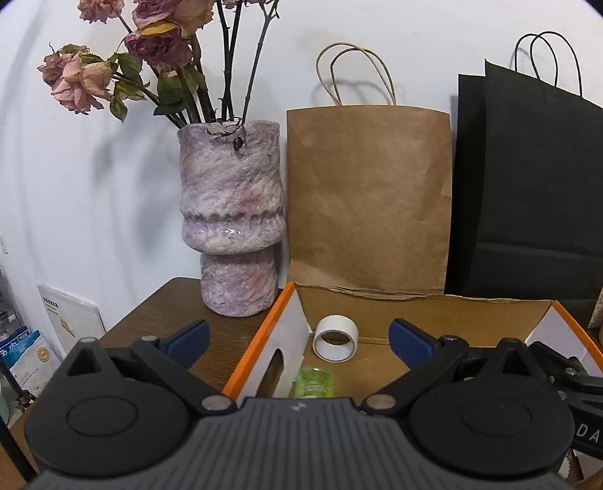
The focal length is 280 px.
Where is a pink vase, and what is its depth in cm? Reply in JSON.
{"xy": [233, 193], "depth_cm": 28.7}
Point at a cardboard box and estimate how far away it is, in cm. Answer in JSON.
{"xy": [283, 339], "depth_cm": 24.5}
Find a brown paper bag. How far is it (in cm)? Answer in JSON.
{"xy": [369, 172], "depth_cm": 30.9}
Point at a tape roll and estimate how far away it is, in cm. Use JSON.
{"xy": [335, 323], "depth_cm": 27.2}
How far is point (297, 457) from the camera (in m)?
0.042
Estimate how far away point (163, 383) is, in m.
0.066
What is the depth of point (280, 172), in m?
0.332
